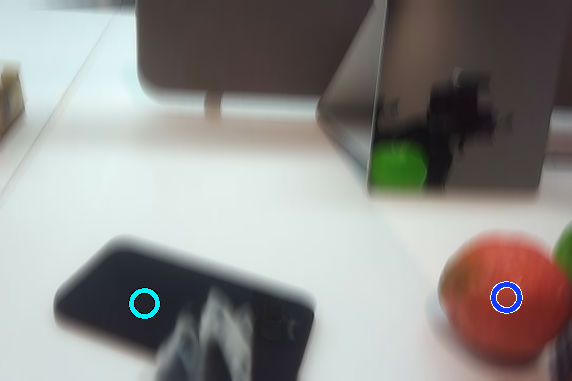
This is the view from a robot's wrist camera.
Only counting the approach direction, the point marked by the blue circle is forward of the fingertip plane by 14.4 centimeters.
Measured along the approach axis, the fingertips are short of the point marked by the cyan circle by 16.4 centimeters.
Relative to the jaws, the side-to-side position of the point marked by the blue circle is 16.1 centimeters to the right.
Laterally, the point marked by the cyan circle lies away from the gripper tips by 5.9 centimeters to the left.
